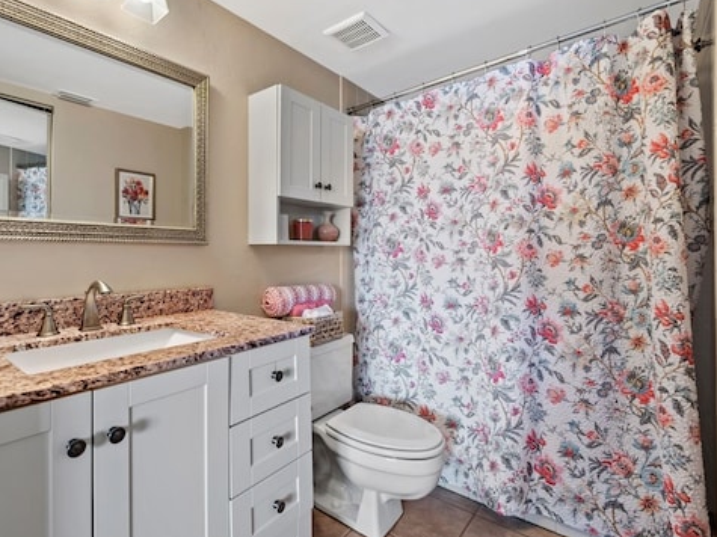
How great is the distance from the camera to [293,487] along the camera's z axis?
1261 millimetres

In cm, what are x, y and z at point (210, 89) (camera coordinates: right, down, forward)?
(-65, -78, 155)

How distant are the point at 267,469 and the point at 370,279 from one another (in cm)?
119

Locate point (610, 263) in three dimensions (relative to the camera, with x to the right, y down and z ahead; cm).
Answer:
(94, -3, 158)

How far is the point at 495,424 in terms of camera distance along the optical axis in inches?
69.4

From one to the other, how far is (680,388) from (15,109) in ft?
7.43

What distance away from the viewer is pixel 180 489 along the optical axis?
35.9 inches

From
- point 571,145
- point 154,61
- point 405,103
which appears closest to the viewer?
point 154,61

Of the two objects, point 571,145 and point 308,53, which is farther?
point 308,53

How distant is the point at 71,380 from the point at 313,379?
1.14 metres

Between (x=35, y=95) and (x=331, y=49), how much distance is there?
1.39 m

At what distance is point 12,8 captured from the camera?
98cm

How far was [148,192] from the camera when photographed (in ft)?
4.43

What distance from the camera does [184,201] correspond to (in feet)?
4.80

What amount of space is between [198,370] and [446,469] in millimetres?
1513

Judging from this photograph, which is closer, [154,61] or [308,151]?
[154,61]

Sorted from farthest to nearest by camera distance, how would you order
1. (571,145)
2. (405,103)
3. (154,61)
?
(405,103)
(571,145)
(154,61)

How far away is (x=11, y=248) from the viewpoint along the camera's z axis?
39.8 inches

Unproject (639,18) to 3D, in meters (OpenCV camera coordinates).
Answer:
(1.14, -1.04, 1.68)

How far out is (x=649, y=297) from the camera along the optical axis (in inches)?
57.1

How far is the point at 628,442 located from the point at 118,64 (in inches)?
92.4

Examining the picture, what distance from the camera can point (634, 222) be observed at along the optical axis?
1524 mm
